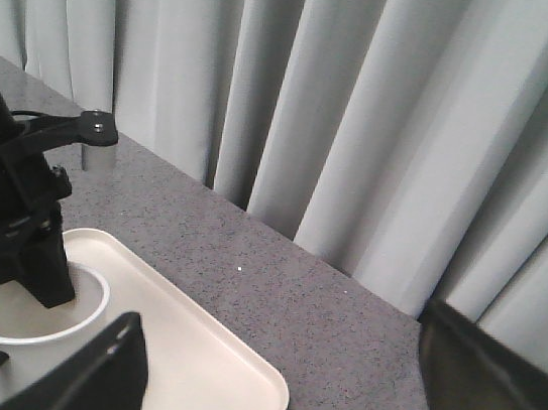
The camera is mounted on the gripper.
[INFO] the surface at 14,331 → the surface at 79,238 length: 18.2 centimetres
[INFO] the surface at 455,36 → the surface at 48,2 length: 59.6 centimetres
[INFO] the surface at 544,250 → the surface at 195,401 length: 36.5 centimetres
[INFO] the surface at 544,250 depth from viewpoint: 49.7 centimetres
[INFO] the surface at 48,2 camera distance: 76.0 centimetres
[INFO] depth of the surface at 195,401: 42.8 centimetres
